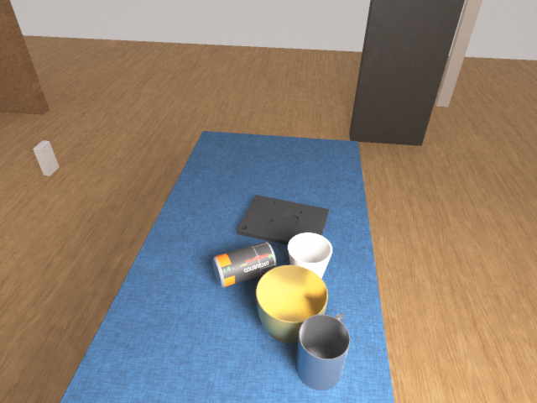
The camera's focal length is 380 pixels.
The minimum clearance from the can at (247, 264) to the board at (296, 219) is 54 mm.
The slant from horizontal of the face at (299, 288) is 79°.
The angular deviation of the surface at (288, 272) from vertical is 2°.
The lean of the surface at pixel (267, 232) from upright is 89°.
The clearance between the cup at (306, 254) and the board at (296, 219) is 41 mm.
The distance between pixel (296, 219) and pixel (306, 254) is 145 mm.
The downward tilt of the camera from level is 38°.
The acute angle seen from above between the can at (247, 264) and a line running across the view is 24°.
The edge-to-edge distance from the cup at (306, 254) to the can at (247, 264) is 30 mm.
